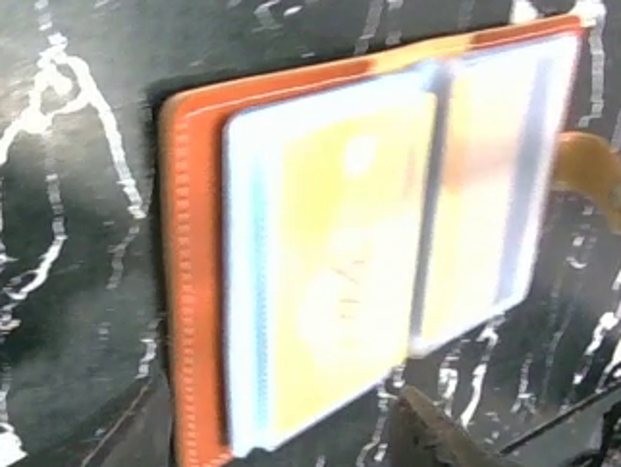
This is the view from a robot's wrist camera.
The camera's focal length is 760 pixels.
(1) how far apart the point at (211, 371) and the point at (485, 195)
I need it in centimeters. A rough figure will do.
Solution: 10 centimeters
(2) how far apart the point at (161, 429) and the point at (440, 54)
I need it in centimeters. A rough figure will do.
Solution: 12 centimeters
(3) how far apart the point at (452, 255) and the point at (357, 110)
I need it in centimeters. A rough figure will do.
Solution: 7 centimeters
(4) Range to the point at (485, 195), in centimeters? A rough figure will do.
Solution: 23 centimeters
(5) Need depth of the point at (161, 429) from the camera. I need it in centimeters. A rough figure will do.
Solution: 13 centimeters
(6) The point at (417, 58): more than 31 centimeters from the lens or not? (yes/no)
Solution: No
